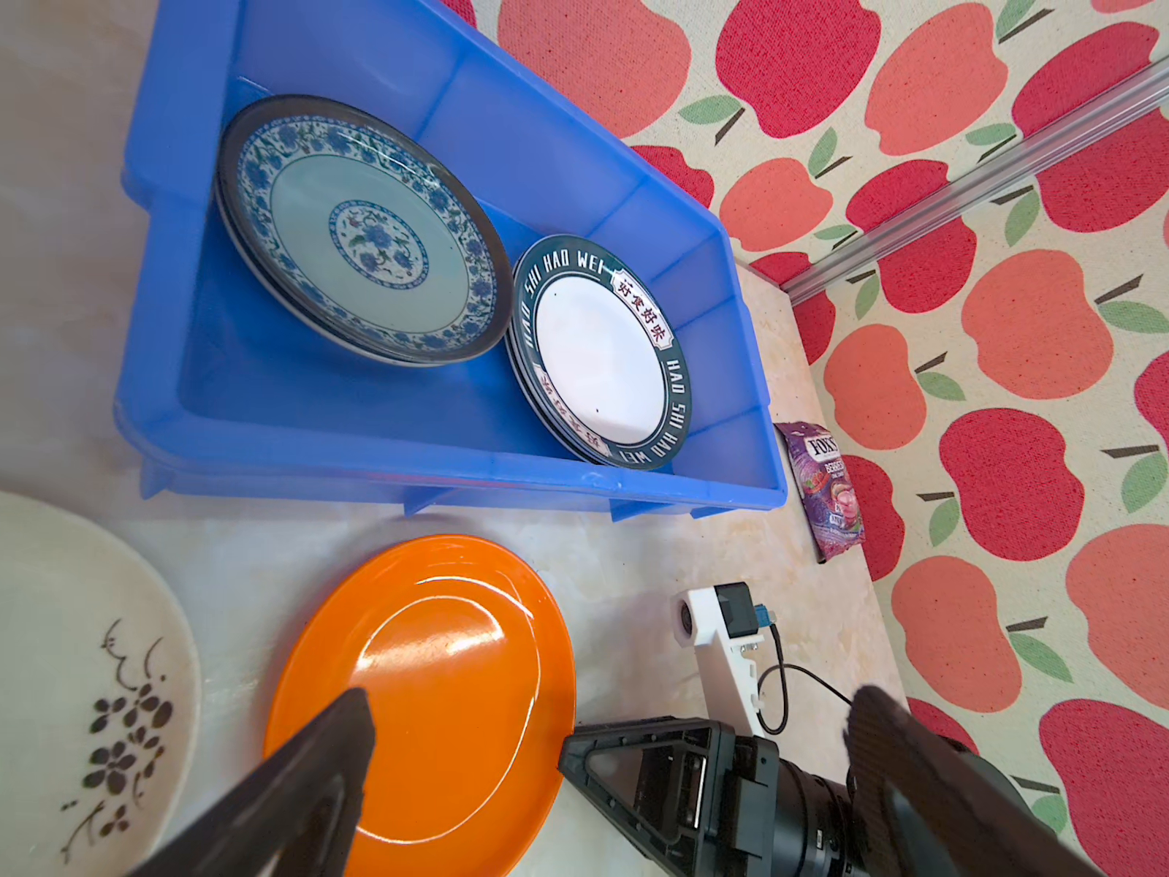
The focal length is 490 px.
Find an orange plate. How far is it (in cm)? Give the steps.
Location: (440, 628)
Opposite edges: (274, 701), (573, 710)
Span in pixels = sqrt((573 - 274)**2 + (710 - 701)**2) = 299 px
Real span ~ 14.9 cm
Depth = focal length * real span / span in pixels = 490 * 14.9 / 299 = 24.4 cm
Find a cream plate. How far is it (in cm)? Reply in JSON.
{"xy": [61, 665], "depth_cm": 16.3}
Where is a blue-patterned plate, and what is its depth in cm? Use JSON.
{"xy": [362, 232], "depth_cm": 26.7}
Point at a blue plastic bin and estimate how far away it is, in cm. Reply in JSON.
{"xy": [353, 412], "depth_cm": 25.6}
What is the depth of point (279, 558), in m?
0.220
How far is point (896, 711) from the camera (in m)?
0.082
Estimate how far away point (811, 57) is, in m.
0.487
